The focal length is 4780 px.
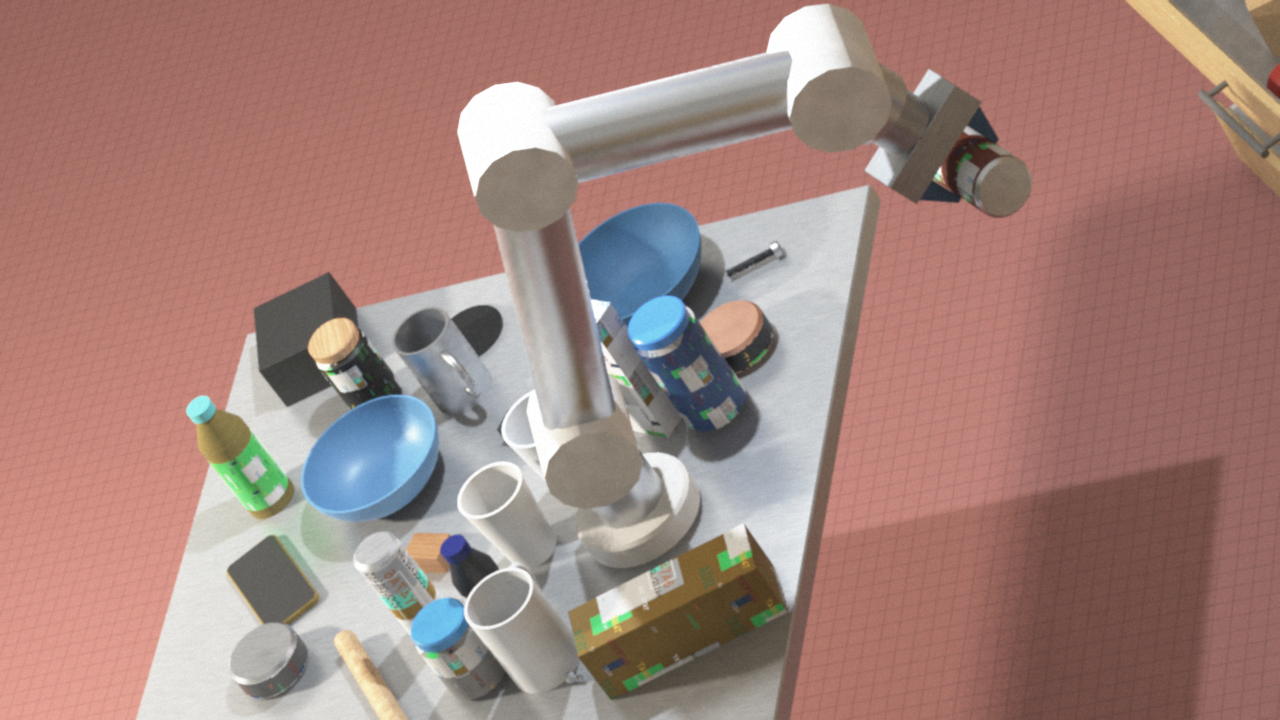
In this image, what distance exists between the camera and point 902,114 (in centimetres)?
481.9

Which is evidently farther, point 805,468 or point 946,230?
point 946,230

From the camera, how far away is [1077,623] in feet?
18.479

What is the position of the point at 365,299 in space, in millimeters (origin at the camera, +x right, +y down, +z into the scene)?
(-385, -85, 6709)

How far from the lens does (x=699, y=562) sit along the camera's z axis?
4.925 metres

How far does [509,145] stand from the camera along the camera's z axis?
4.730 meters

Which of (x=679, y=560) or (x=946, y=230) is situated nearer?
(x=679, y=560)

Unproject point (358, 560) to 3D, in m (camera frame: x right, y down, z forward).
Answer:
(-0.299, 0.213, 5.088)

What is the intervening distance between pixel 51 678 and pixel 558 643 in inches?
64.72

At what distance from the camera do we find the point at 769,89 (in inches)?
187.61

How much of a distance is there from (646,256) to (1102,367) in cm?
76.2

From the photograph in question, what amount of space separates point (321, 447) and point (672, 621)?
0.646m

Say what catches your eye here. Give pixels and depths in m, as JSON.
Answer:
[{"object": "box", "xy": [294, 334], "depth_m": 5.526}, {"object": "cup", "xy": [507, 514], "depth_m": 5.093}]

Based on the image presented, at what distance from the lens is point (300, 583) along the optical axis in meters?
5.313

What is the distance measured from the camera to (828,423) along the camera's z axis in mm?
5094

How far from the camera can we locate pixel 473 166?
4761 millimetres

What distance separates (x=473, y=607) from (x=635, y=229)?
60.0 cm
